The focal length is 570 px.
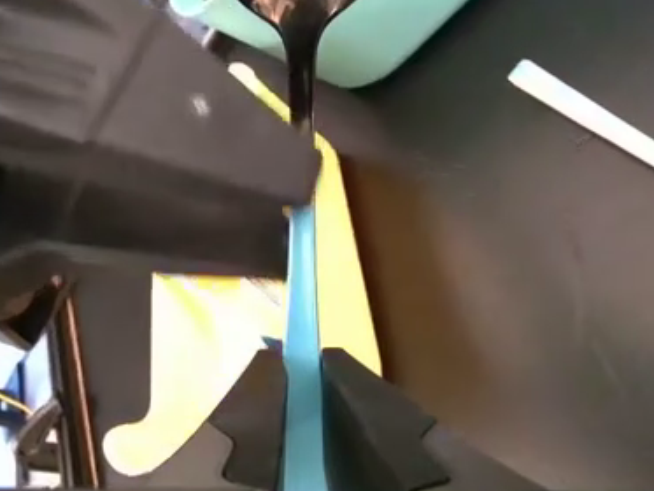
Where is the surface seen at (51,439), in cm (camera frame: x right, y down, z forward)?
(-24.2, 17.1, 46.2)

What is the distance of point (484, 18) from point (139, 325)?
326mm

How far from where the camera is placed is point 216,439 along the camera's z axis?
6.7 centimetres

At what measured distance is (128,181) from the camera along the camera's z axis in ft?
0.319

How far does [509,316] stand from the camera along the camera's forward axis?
232 mm

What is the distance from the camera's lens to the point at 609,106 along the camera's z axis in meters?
0.234

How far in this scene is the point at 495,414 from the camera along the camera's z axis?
0.726 ft

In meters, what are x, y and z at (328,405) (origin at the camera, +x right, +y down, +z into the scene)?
(0.000, 0.025, 0.090)

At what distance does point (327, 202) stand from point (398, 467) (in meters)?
0.233

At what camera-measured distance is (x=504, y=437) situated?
0.216 m

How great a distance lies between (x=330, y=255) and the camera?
0.269 meters

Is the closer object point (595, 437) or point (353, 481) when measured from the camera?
point (353, 481)

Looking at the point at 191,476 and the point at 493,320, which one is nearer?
the point at 191,476

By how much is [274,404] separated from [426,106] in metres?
0.250

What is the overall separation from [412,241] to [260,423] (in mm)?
215

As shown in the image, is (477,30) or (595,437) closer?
(595,437)

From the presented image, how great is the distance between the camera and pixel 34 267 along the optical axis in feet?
0.430
